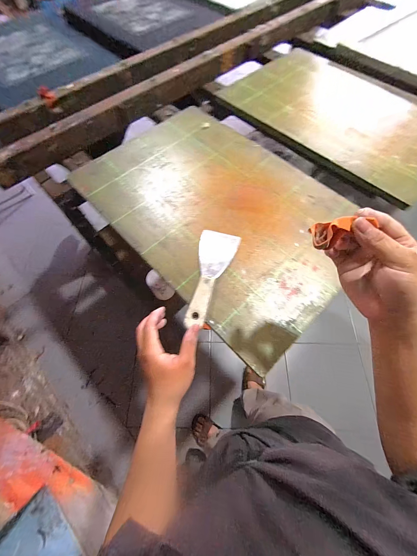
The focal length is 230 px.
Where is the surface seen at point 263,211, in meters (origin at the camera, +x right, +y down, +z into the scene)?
(0.115, -0.139, 0.479)

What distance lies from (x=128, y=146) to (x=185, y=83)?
1.017 feet

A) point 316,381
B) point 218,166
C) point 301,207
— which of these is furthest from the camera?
point 316,381

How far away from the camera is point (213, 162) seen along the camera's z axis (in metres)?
0.537

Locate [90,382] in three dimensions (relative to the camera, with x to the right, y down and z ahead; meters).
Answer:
(-0.598, 0.532, 1.173)

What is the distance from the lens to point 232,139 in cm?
56.6

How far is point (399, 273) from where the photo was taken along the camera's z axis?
7.76 inches

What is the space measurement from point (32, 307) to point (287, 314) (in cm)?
150.8

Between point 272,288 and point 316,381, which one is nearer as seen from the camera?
point 272,288

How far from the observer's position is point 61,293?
1306 millimetres

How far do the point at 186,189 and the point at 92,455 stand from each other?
4.032ft

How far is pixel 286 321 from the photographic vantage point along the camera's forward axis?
14.91 inches

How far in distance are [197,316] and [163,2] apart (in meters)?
1.281

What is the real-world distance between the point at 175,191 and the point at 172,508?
0.510 meters

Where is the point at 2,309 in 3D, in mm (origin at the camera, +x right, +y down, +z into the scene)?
(-1075, 164, 1206)

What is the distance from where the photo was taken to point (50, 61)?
2.477 ft

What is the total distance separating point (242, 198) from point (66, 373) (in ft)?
4.260

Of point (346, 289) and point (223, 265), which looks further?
point (223, 265)

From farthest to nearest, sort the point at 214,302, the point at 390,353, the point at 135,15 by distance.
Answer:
the point at 135,15 → the point at 214,302 → the point at 390,353

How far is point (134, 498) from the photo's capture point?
0.839ft

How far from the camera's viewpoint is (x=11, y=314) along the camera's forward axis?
1257mm

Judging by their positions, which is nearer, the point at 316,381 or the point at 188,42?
the point at 316,381

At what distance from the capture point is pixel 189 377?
286 millimetres
